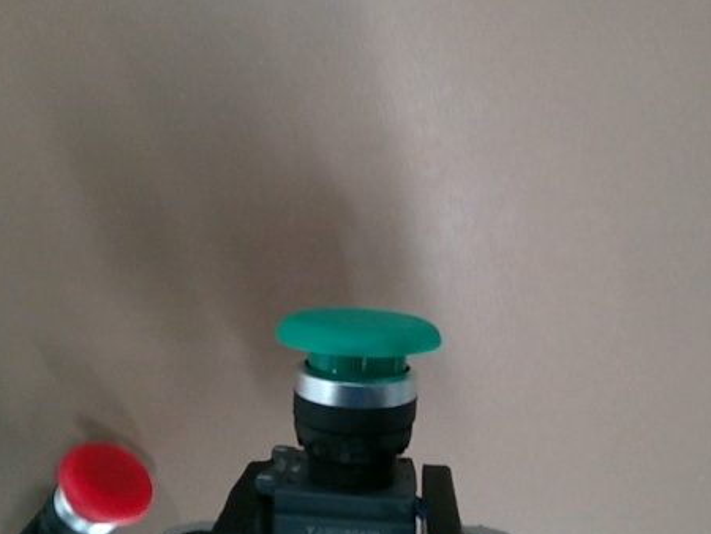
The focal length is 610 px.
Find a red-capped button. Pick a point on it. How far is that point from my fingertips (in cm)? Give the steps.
Where the fingertips would meet: pixel (352, 501), depth ≈ 16.4 cm
Red-capped button: pixel (106, 482), depth ≈ 24.0 cm
Ahead = object depth − fingertip depth = 24.0 − 16.4 = 7.6 cm
Right of the fingertips ≈ -10.2 cm
Down from the fingertips ≈ 2.1 cm
Total distance = √(ahead² + right² + down²) = √(7.6² + (-10.2)² + 2.1²) = 12.9 cm
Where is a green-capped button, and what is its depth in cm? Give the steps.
Position in the image: (351, 343)
Edge pixels: (283, 344), (440, 344)
Size in the image = 440 − 283 = 157 px
Actual size ≈ 3.5 cm
Distance from the camera = focal length × actual size ÷ size in the image = 610 × 3.5 ÷ 157 = 13.6 cm
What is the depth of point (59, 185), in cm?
24.1
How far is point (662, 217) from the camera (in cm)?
26.3
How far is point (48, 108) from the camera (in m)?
0.234
